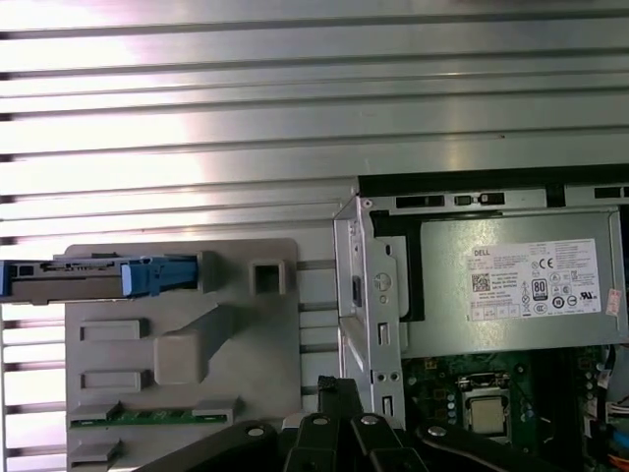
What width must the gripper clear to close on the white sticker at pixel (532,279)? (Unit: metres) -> roughly 0.042 metres
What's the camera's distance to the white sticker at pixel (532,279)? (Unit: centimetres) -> roughly 21.9 centimetres
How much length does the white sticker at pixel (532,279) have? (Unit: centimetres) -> roughly 7.5 centimetres
